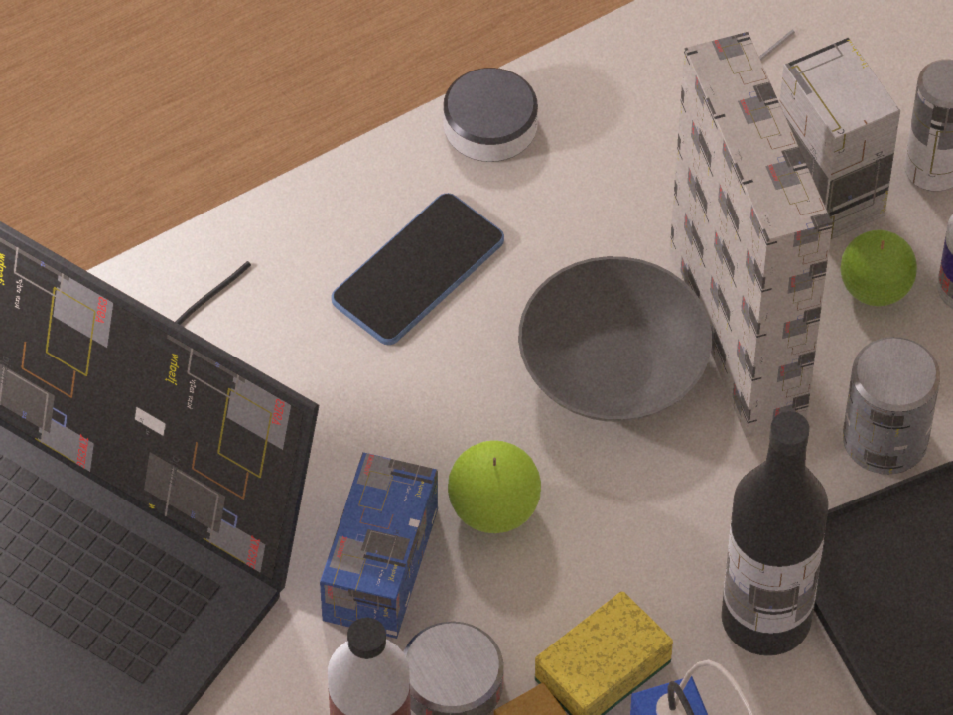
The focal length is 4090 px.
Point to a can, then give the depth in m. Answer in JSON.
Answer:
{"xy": [490, 114], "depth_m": 3.653}

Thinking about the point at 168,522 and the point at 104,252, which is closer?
the point at 168,522

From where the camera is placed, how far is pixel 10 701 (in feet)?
11.032

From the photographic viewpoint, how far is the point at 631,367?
3.547m

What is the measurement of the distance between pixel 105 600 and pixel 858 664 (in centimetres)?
62.8

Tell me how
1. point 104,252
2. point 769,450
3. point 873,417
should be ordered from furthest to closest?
point 104,252, point 873,417, point 769,450

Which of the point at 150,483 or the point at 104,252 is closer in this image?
the point at 150,483

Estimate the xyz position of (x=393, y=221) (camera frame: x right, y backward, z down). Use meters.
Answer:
(-0.074, -3.633, -0.120)

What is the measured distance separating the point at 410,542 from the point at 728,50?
0.483 meters

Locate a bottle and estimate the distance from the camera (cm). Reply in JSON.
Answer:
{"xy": [775, 545], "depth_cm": 324.5}

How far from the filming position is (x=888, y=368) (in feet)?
11.223

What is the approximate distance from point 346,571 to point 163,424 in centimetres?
19.5

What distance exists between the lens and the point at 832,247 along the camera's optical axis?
3.619 m

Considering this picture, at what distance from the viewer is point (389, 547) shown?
337.7 cm

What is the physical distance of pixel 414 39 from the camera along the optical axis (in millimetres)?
4567

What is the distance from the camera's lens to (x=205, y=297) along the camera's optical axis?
3.584m

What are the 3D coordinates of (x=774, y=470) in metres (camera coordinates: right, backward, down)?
(0.233, -3.197, 0.088)

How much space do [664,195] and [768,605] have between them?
1.569 feet

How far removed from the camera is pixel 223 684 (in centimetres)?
338.5
